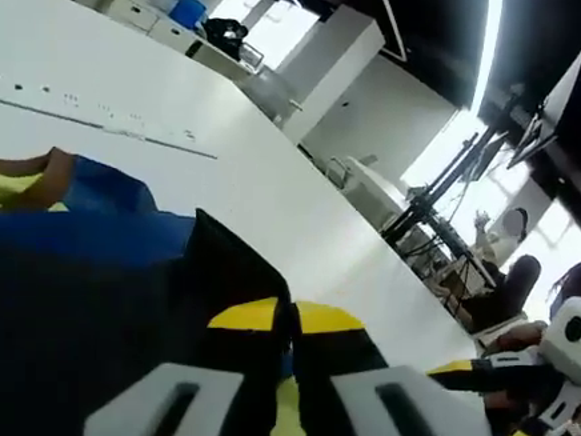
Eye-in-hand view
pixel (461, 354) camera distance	42.3 cm
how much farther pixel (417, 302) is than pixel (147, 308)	34.9 cm
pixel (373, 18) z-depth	341.1 cm
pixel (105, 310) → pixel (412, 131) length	498.7 cm
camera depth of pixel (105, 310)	11.5 cm
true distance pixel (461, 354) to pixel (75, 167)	62.5 cm
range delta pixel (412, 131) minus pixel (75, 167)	419.3 cm
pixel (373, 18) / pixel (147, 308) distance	473.0 cm
